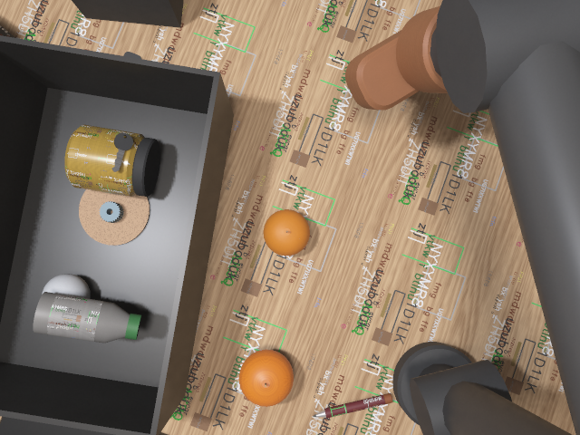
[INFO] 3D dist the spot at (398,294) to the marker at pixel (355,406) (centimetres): 16
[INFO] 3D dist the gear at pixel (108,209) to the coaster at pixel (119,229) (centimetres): 3
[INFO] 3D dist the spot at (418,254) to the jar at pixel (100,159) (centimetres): 42
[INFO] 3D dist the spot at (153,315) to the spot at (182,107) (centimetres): 28
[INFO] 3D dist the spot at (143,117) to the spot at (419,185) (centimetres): 39
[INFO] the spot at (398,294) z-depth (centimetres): 71
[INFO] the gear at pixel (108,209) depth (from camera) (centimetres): 69
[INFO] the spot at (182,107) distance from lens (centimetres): 70
